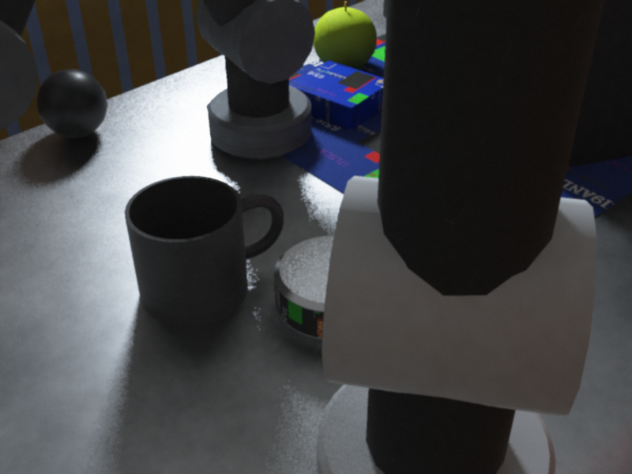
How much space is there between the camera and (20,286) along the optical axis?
61.5cm

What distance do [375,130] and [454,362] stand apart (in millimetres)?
484

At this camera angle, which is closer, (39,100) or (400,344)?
(400,344)

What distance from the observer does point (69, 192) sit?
71.7 centimetres

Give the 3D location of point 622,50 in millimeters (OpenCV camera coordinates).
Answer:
(263, -160, 680)

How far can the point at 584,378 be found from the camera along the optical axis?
536 millimetres

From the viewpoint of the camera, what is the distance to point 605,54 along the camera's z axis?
0.678m

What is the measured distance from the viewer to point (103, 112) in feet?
2.553

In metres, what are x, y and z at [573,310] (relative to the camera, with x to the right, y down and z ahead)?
(0.107, 0.031, 0.329)

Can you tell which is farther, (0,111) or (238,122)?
(238,122)

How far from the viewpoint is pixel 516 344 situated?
33.5 cm

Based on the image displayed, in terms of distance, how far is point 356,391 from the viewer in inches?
18.97

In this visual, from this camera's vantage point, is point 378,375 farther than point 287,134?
No

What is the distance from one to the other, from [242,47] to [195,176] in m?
0.149

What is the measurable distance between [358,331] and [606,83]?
1.500 ft

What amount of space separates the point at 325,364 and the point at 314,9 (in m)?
1.009

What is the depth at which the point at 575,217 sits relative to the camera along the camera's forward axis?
0.350 metres
